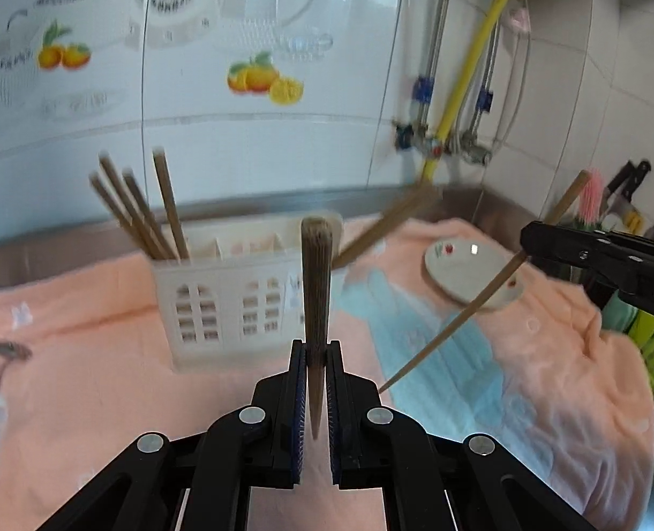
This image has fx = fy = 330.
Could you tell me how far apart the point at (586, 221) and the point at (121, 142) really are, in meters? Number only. 0.732
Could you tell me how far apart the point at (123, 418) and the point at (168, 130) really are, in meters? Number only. 0.314
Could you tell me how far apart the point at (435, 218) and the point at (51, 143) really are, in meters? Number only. 0.624
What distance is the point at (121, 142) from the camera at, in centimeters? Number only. 30.1
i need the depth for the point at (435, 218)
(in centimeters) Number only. 60.6
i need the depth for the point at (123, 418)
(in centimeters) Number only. 25.1
